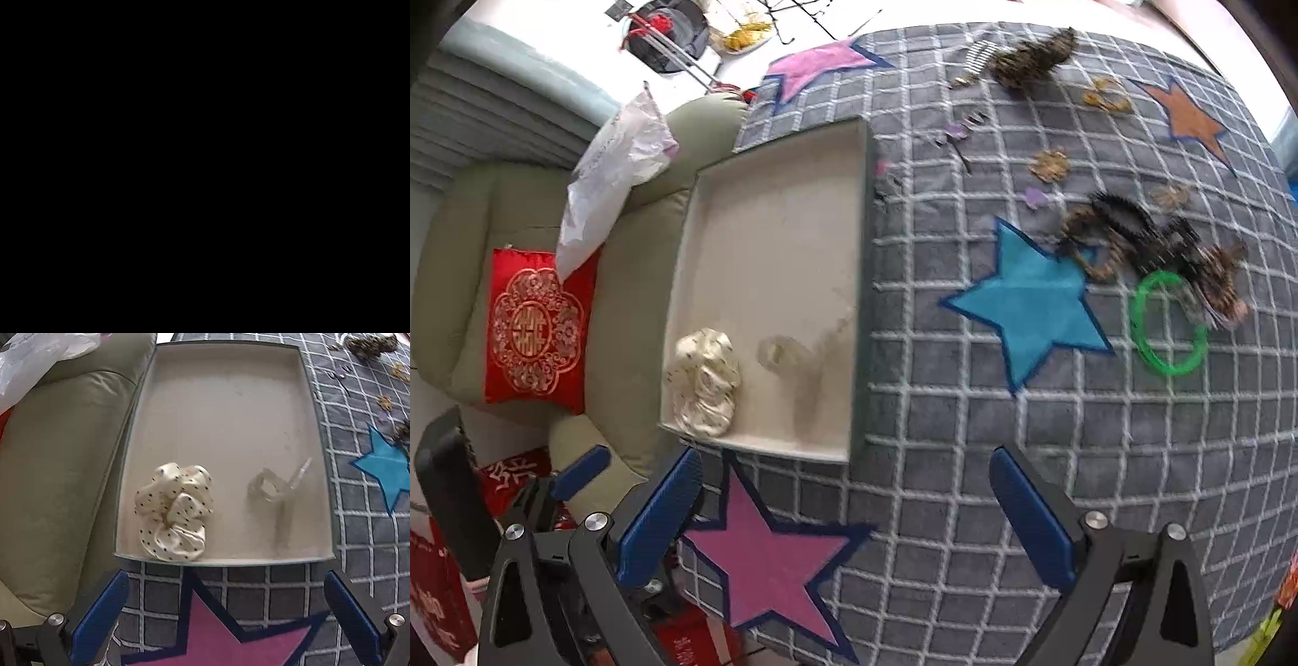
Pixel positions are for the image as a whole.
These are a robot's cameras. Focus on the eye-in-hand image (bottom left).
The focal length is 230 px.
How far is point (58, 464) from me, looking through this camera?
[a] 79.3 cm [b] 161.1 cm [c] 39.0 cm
c

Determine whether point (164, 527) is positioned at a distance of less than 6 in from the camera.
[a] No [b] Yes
a

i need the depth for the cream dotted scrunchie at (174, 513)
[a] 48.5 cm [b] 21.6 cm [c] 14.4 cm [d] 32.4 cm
b

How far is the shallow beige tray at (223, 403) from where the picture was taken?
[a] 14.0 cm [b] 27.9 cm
b

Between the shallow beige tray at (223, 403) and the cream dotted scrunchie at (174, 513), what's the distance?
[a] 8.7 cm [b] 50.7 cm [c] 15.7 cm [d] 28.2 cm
c

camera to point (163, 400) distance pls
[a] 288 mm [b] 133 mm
a

